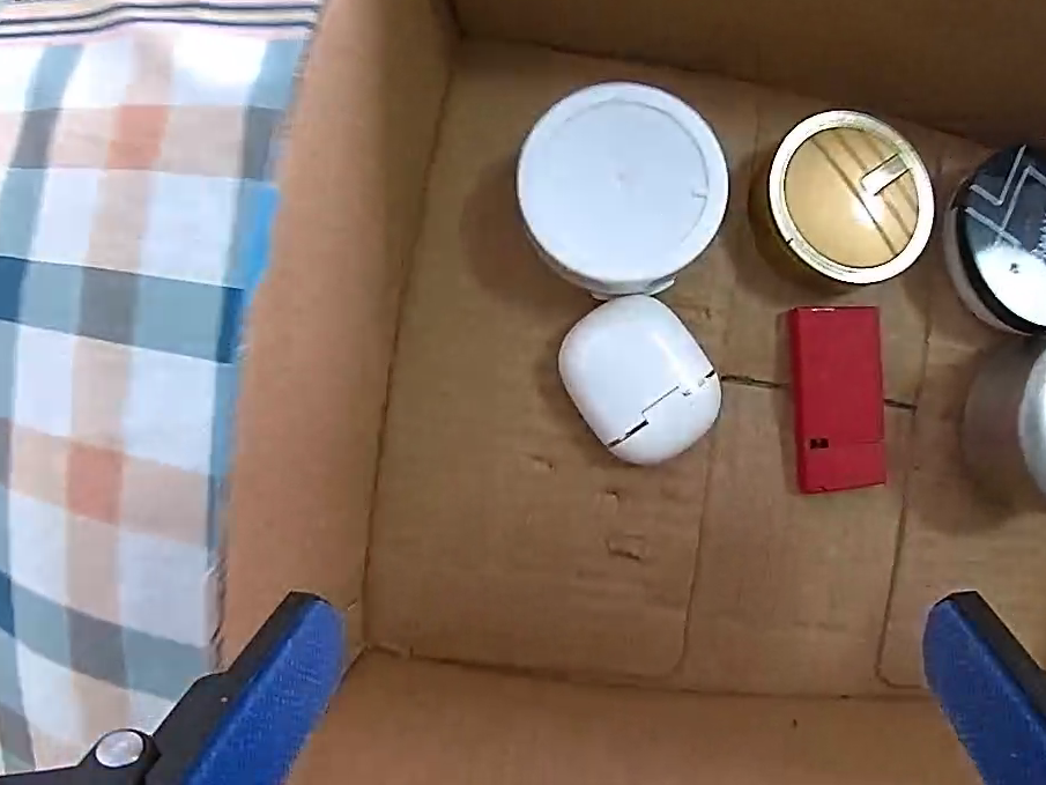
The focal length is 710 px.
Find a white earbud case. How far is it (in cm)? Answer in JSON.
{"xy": [636, 376], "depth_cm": 22.3}
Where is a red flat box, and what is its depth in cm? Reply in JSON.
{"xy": [835, 397], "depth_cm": 24.6}
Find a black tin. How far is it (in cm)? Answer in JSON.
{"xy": [1029, 250], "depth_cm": 22.7}
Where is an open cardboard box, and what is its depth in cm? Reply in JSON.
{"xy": [347, 345], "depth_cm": 19.1}
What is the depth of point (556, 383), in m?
0.242
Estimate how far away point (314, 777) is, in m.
0.149
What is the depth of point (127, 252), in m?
0.231
